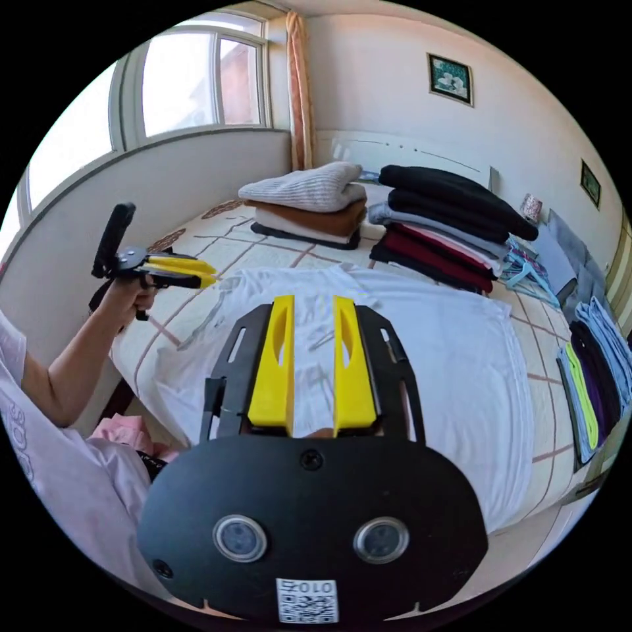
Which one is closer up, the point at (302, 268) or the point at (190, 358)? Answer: point at (190, 358)
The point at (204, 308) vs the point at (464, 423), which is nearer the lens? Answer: point at (464, 423)
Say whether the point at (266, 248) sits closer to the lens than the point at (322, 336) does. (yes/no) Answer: no
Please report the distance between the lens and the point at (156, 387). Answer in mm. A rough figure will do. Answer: 280
